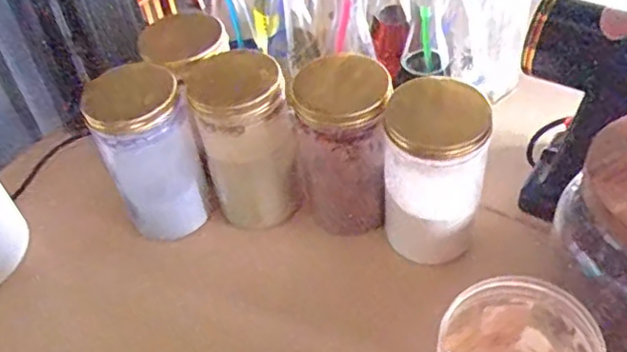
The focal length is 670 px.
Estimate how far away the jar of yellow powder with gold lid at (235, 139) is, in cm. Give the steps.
Opposite edges: (222, 52), (276, 225)
Physical span ≈ 18.7 cm
Span in the image = √((276 − 222)² + (225 − 52)²) = 181 px
Distance = focal length × physical span ÷ span in the image = 670 × 18.7 ÷ 181 = 69.2 cm
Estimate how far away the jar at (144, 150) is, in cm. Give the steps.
Opposite edges: (117, 66), (180, 237)
Physical span ≈ 18.0 cm
Span in the image = √((180 − 117)² + (237 − 66)²) = 182 px
Distance = focal length × physical span ÷ span in the image = 670 × 18.0 ÷ 182 = 66.3 cm
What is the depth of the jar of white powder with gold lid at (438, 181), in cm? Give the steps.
Opposite edges: (434, 76), (434, 264)
Physical span ≈ 17.5 cm
Span in the image = 264 − 76 = 188 px
Distance = focal length × physical span ÷ span in the image = 670 × 17.5 ÷ 188 = 62.4 cm
